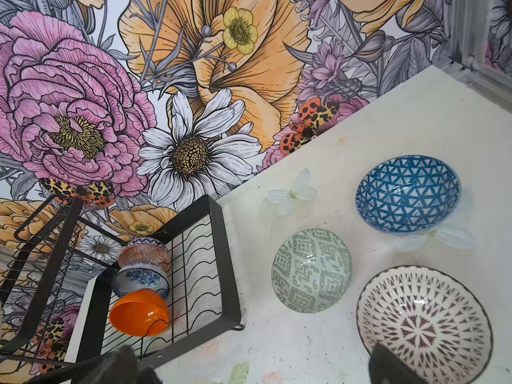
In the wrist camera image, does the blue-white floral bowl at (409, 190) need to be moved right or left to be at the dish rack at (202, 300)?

left

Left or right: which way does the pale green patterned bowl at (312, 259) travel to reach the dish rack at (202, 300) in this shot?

left

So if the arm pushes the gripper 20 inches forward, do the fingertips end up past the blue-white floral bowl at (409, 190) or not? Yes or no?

Yes.

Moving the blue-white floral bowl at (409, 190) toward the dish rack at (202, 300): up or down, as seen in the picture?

down

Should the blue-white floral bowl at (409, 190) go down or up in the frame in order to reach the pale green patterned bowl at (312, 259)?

down

